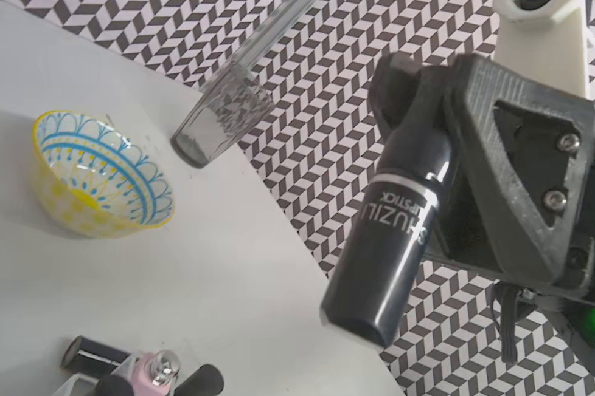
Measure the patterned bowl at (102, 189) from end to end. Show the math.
Actual span ≈ 11.6 cm
Edges: (32, 173), (164, 176)
Apparent span = √((164 − 32)² + (176 − 173)²) = 132 px
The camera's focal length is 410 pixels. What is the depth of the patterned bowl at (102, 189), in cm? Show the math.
Distance = focal length × actual span / apparent span = 410 × 11.6 / 132 = 36.0 cm
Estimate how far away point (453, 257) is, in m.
0.16
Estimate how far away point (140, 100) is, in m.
0.61
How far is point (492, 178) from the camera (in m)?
0.12
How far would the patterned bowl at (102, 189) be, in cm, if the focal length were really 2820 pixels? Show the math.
Distance = focal length × actual span / apparent span = 2820 × 11.6 / 132 = 247.8 cm
